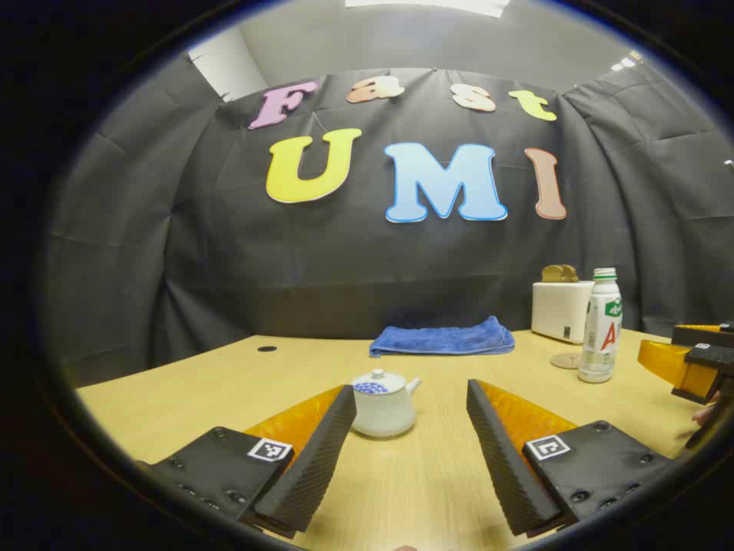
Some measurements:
Depth-wise, of the spot at pixel x=560, y=347 and the spot at pixel x=569, y=365, the nearer is the spot at pixel x=569, y=365.
The depth at the spot at pixel x=520, y=382 is 31.7 centimetres.
Looking at the spot at pixel x=299, y=344 and the spot at pixel x=424, y=453, what sits nearer the lens is the spot at pixel x=424, y=453.
